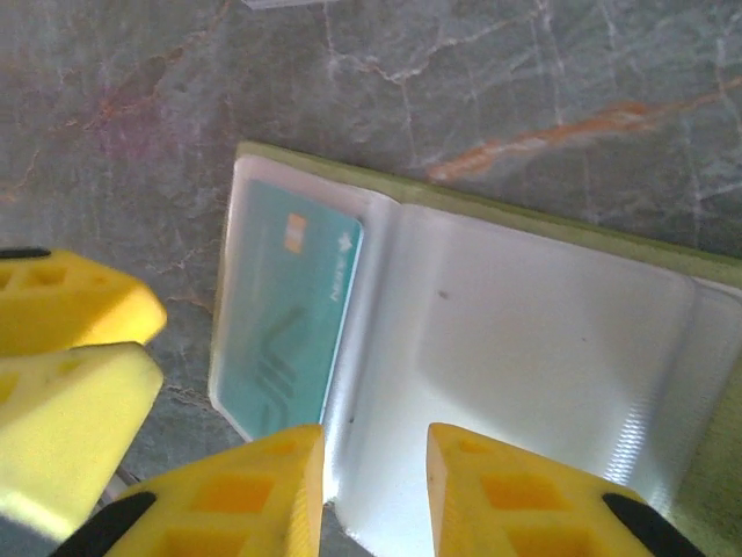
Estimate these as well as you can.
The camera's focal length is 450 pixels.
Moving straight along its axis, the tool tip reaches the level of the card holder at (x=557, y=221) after 2.8 cm.
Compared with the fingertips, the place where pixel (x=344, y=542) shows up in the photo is lower.
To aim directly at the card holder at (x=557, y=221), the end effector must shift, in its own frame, up.
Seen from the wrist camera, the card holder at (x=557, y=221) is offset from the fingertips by 4.1 cm to the right.
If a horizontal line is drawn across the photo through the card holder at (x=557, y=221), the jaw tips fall below it.
